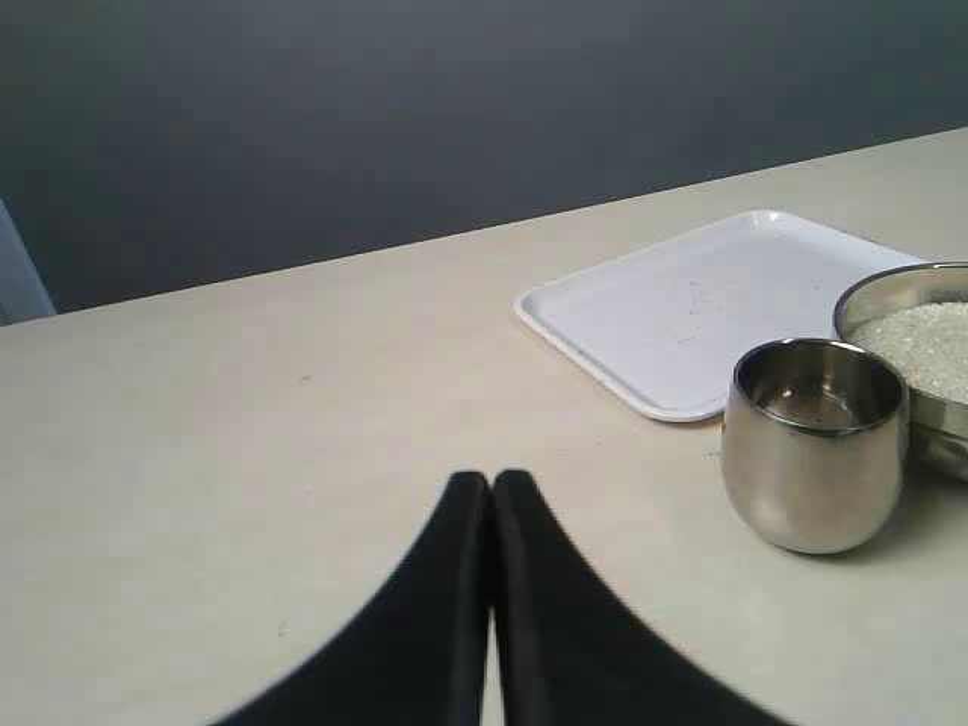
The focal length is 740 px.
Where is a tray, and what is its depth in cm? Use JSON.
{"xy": [704, 307], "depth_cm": 55.0}
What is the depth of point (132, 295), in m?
0.923
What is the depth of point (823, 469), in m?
0.313
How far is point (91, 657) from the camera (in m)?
0.349
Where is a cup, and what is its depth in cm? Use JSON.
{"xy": [817, 442], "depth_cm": 31.0}
